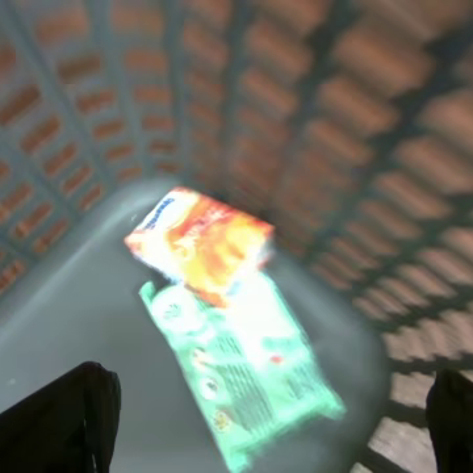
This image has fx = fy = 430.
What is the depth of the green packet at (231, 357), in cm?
25.6
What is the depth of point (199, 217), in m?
0.271
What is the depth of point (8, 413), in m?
0.068
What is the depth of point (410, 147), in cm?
15.5
